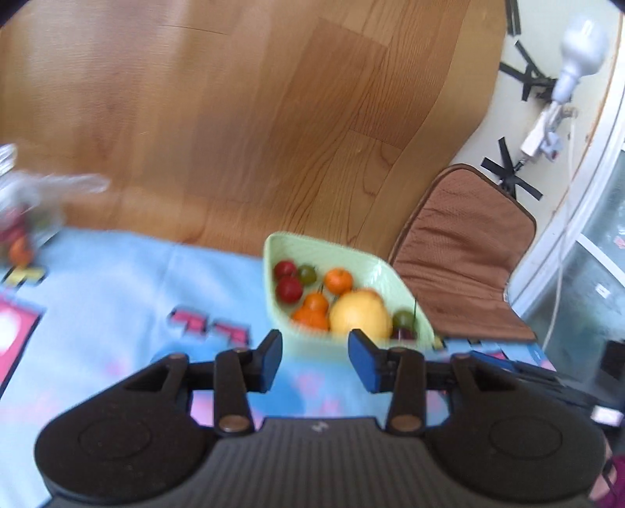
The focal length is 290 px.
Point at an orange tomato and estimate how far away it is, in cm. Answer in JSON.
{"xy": [337, 281], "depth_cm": 35.7}
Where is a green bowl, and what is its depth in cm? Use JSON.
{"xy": [372, 272], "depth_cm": 39.2}
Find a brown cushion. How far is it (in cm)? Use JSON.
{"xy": [456, 253], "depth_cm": 50.4}
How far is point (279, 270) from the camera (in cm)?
33.8
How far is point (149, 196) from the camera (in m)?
0.334
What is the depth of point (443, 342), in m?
0.375
